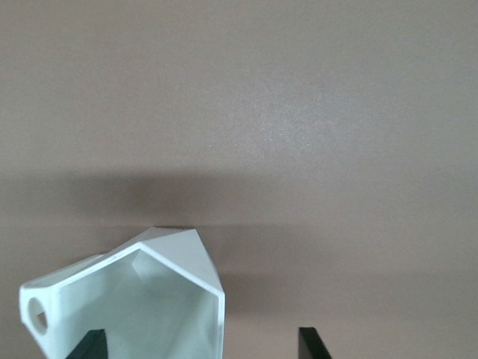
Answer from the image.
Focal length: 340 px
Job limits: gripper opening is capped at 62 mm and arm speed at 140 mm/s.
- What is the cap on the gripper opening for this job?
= 62 mm
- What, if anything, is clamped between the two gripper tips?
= Nothing appears clamped
- need to line the fingers up with the point seen at <141, 334>, which way, left or right?
= left
- Would the hand remain short of the point seen at <141, 334> following a 8.2 centimetres forward move along its axis? Return a boolean.
= false
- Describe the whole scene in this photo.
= A white, hollow, angular object with a hole near its left corner sits at the lower left of a plain brownish-beige surface. Two dark gripper tips show at the bottom edge, the left one overlapping the object in view. The rest of the surface is empty apart from soft shadows and a faint patch of glare.
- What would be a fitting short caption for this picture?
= White angular object near open gripper
